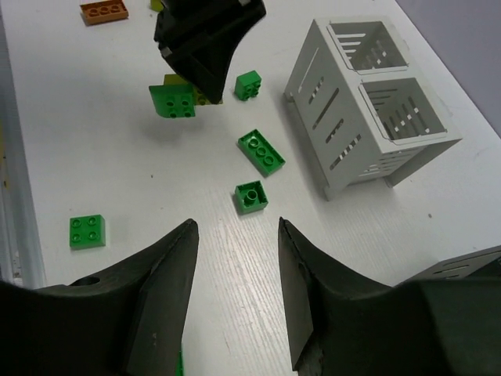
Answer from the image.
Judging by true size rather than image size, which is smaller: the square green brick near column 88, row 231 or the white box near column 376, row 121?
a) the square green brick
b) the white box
a
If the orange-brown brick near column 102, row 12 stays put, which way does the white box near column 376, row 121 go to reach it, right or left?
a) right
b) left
b
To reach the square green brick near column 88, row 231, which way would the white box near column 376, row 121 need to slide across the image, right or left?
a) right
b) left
b
